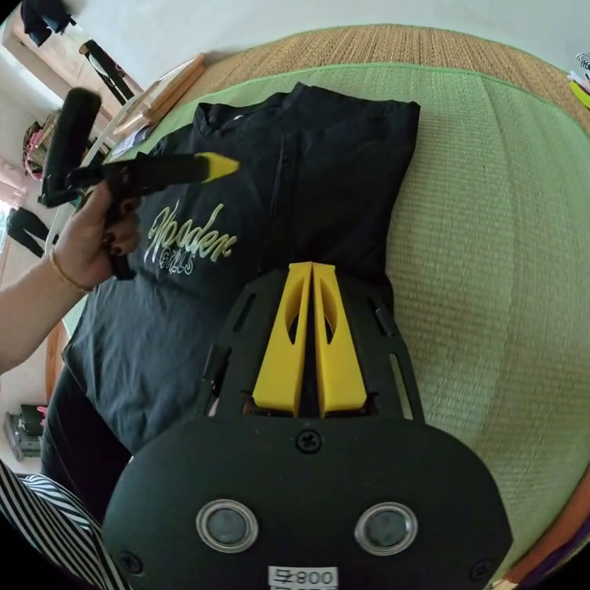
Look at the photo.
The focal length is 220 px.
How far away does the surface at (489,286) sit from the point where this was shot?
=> 14.2 cm or so.
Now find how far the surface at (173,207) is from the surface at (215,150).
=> That's roughly 11.8 cm.
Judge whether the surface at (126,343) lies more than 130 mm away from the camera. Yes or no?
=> yes
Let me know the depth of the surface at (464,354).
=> The camera is 14.3 cm from the surface at (464,354).
